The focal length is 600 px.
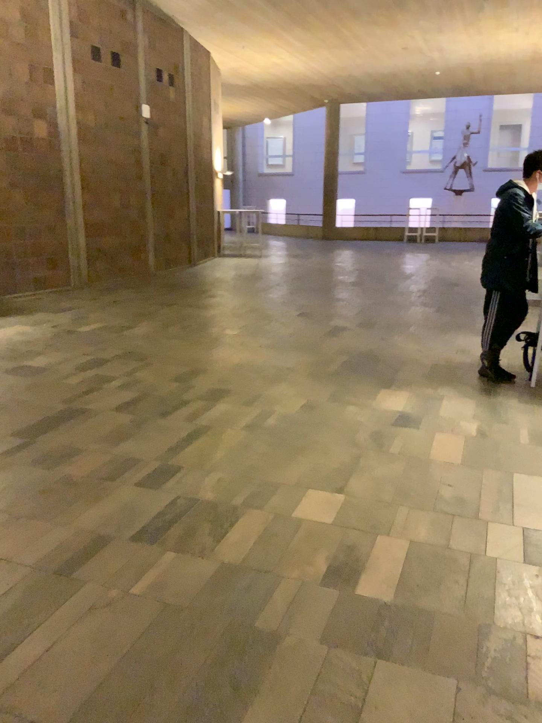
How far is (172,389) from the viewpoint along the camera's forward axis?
454cm

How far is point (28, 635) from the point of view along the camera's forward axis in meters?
2.05

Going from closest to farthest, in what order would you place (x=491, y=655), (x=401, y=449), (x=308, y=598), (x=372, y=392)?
(x=491, y=655)
(x=308, y=598)
(x=401, y=449)
(x=372, y=392)

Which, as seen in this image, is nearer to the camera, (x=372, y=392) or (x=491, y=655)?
(x=491, y=655)

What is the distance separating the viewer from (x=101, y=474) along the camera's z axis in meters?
3.24

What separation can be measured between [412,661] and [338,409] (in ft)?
7.61

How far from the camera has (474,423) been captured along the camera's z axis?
3.97m

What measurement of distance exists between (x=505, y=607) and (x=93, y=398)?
3.10 m

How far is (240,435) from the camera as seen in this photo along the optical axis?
3781 mm

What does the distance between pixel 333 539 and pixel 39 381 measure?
116 inches

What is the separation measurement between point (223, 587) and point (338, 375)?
2.73 metres

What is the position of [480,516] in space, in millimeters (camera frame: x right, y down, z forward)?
(983, 764, 2812)

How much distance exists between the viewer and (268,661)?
194 cm

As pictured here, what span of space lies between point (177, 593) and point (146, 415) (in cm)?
193

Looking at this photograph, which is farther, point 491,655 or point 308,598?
point 308,598

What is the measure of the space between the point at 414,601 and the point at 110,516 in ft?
4.66

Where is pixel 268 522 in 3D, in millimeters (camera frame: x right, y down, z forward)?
(-8, 780, 2775)

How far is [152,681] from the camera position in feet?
6.08

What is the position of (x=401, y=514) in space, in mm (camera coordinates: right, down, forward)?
(619, 758, 2840)

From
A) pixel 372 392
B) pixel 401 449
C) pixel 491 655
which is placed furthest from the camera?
pixel 372 392

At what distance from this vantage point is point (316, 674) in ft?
6.16

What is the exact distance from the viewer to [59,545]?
257 centimetres
